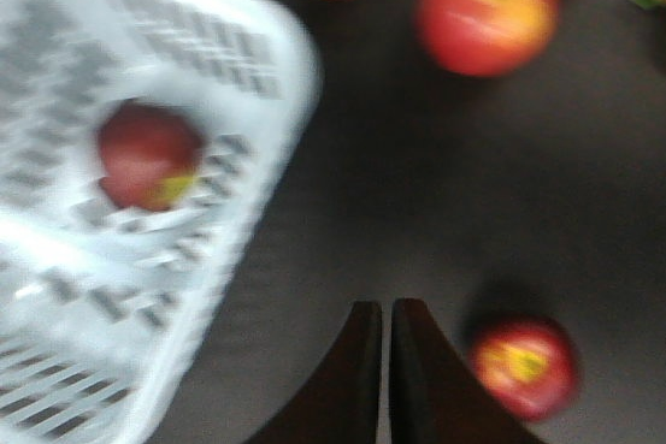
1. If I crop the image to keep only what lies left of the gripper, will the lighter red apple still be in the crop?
No
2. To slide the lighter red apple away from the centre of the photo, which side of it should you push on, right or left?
Left
